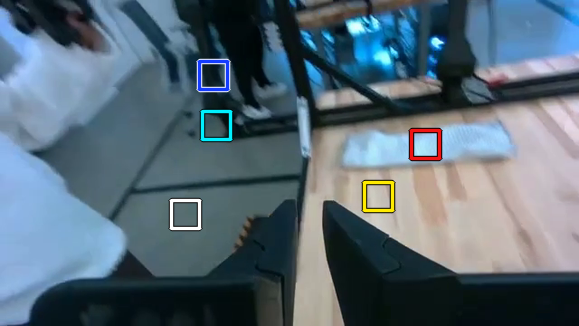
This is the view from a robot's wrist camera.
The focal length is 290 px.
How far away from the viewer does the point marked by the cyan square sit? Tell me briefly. About 2.70 m.
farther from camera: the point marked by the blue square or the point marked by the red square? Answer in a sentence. The point marked by the blue square is more distant.
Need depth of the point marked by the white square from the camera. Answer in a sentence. I'd estimate 1.91 m.
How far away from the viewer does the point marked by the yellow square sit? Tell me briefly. Approximately 0.61 m.
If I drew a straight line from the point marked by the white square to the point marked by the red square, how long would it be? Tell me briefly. Roughly 1.63 m in a straight line.
